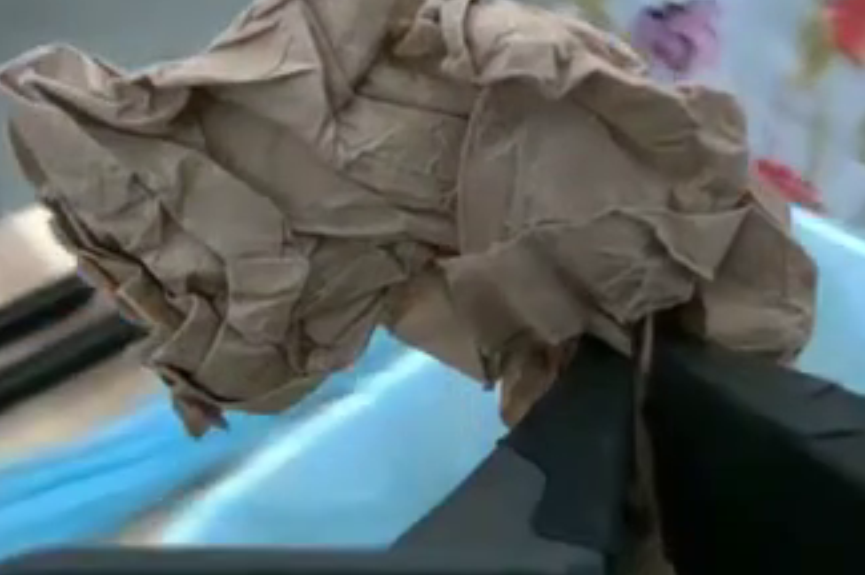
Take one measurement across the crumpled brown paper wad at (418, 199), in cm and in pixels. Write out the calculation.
True size: about 9.1 cm
Endpoints: (86, 274), (743, 126)
Size in the image = sqrt((743 - 86)^2 + (274 - 126)^2) = 673 px
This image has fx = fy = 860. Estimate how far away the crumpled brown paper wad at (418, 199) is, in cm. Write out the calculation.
Distance from the camera = focal length * true size / size in the image = 860 * 9.1 / 673 = 11.6 cm
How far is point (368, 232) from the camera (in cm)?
11.5
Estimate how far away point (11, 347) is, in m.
0.569
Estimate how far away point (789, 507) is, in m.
0.064
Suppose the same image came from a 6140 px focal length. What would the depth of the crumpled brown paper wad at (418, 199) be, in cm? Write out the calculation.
Distance from the camera = focal length * true size / size in the image = 6140 * 9.1 / 673 = 83.0 cm
